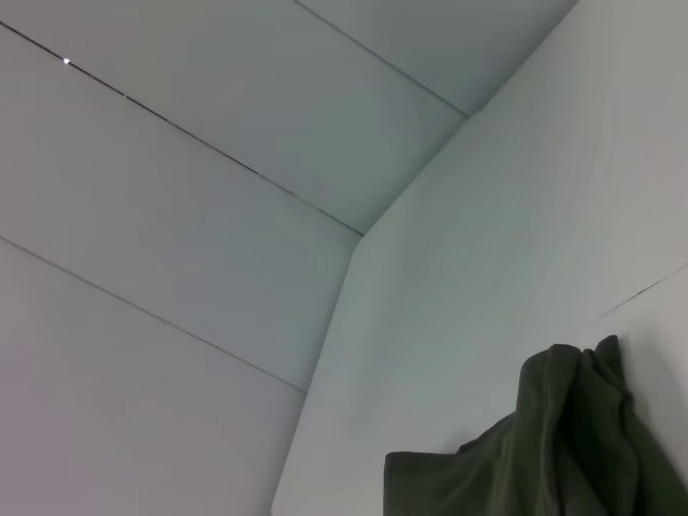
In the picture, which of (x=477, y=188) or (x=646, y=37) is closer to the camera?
(x=646, y=37)

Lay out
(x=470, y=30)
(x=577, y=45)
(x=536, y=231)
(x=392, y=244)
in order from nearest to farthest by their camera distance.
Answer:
(x=536, y=231) → (x=577, y=45) → (x=470, y=30) → (x=392, y=244)

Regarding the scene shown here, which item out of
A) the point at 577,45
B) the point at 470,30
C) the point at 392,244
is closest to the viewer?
the point at 577,45

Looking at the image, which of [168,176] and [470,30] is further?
[168,176]

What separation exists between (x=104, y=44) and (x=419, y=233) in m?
0.647

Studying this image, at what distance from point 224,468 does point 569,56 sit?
76.3 centimetres

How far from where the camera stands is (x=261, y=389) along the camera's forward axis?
3.613ft

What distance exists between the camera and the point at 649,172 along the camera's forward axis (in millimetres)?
528

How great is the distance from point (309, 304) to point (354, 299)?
0.108 m

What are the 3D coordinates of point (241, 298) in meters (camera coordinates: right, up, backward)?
(-0.196, -0.067, -1.169)

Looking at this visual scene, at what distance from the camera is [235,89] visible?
3.806 ft

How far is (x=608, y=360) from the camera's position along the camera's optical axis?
436mm

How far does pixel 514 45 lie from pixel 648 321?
67.0 centimetres

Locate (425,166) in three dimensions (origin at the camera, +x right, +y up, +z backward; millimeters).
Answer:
(137, 175, -1198)

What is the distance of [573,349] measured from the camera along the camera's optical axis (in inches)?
17.18

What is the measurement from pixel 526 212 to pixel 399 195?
0.577 m

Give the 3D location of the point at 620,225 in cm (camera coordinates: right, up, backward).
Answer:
(21.6, 2.9, -52.6)

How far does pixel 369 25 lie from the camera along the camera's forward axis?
102.1 cm

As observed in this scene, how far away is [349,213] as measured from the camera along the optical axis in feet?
4.348

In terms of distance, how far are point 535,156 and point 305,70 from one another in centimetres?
49.4

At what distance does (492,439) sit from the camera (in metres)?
0.487

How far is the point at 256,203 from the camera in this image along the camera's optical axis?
4.191 ft

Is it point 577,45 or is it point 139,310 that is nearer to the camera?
point 577,45
